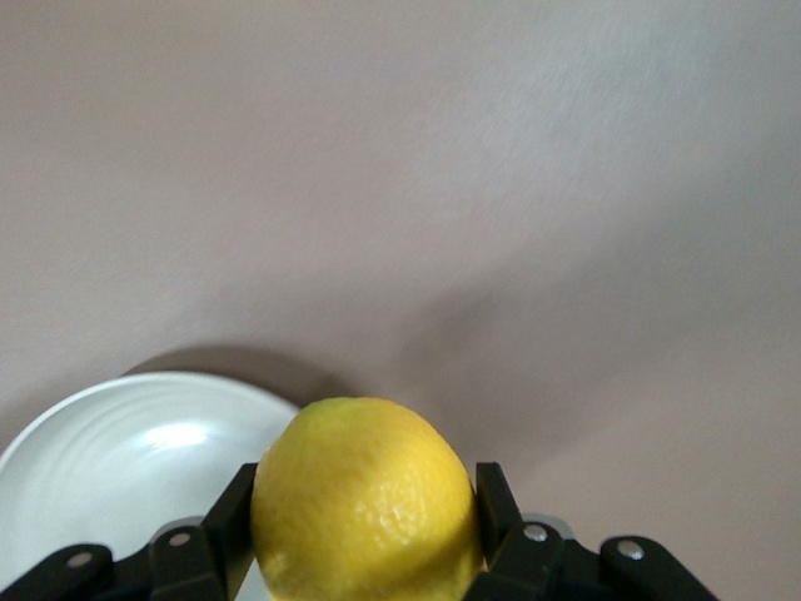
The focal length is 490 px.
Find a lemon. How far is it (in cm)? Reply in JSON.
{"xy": [363, 498], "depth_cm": 11.8}
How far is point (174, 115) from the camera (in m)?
0.22
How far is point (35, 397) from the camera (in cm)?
23.8
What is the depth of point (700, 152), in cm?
20.7
